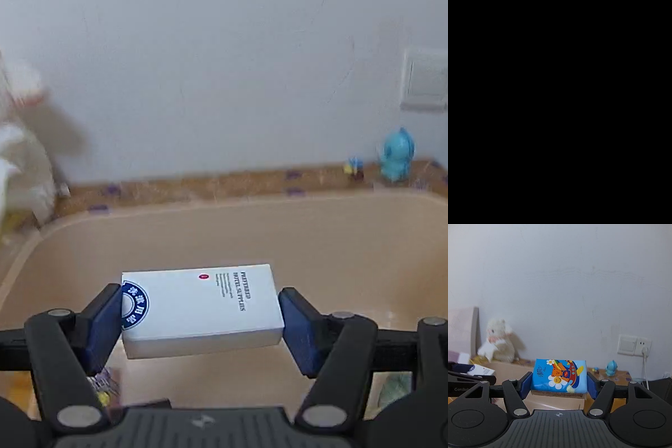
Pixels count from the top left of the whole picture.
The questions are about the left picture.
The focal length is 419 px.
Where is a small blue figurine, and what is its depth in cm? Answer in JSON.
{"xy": [399, 155], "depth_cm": 53.5}
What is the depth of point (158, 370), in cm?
29.6
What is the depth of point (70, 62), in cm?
49.4
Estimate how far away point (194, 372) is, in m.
0.294
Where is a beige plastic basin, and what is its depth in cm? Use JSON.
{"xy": [314, 233], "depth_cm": 29.5}
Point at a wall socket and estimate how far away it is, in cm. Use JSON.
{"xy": [443, 82], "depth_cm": 55.4}
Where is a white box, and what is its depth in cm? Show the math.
Pixel: (202, 308)
Edge pixels: (199, 268), (204, 353)
Size in the image = √((204 - 199)² + (353 - 268)²) = 85 px
Physical size ≈ 2.9 cm
Distance = focal length · physical size / size in the image = 419 · 2.9 / 85 = 14.3 cm
